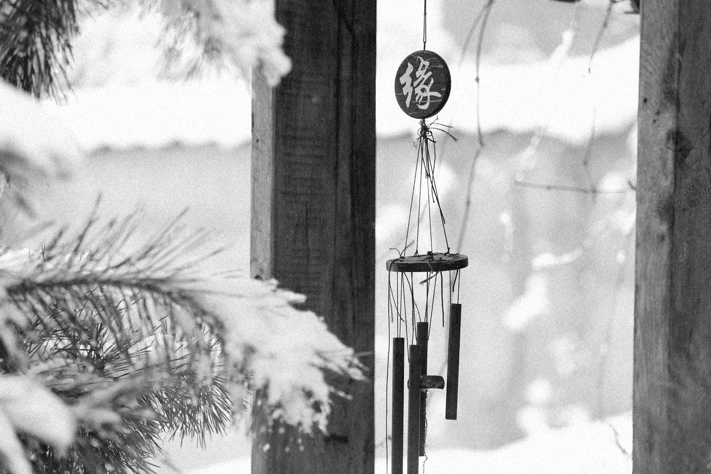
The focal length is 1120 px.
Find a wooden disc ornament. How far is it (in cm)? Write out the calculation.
Position in the image: (422, 84)
Edges: (417, 118), (426, 50)
Size in pixels = sqrt((426 - 417)^2 + (118 - 50)^2) = 69 px
True size ≈ 7.2 cm
Distance from the camera = focal length * true size / size in pixels = 1120 * 7.2 / 69 = 116.9 cm
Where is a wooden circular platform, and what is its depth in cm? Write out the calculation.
Position in the image: (428, 263)
Edges: (385, 265), (469, 261)
Size in pixels = sqrt((469 - 385)^2 + (265 - 261)^2) = 84 px
True size ≈ 8.1 cm
Distance from the camera = focal length * true size / size in pixels = 1120 * 8.1 / 84 = 108.0 cm
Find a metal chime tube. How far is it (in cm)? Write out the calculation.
Position in the image: (422, 371)
Edges: (422, 323), (422, 455)
Size in pixels = 455 - 323 = 132 px
True size ≈ 14.0 cm
Distance from the camera = focal length * true size / size in pixels = 1120 * 14.0 / 132 = 118.8 cm
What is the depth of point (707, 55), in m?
1.10
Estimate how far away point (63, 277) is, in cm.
78.7
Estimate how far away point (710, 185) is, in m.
1.11
